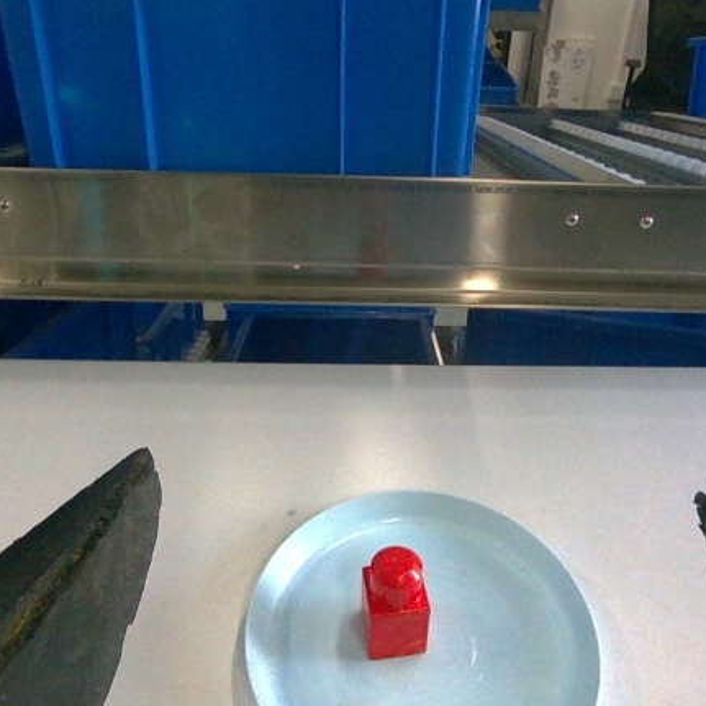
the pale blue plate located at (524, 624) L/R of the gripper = right
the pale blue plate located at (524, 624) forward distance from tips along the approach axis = 0.152 metres
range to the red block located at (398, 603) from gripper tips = 0.253 metres
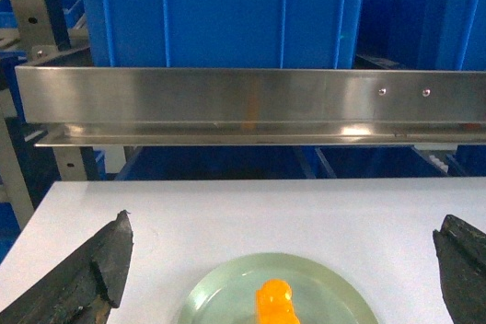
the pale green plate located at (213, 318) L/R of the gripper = left
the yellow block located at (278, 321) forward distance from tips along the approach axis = 0.112 metres
